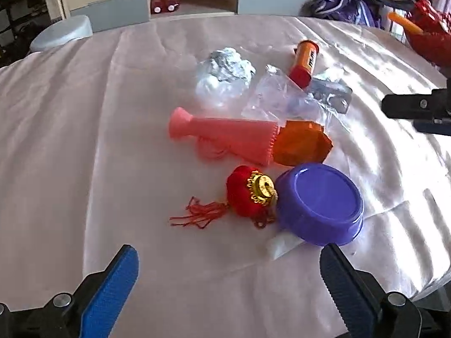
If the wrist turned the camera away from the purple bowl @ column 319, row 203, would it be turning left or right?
left
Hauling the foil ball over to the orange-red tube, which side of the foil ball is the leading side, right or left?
right
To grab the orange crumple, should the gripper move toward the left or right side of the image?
right
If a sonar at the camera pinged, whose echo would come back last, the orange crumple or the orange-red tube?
the orange-red tube
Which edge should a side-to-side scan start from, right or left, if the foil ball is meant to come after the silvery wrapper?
right
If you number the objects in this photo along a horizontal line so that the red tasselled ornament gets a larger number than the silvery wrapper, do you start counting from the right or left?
right
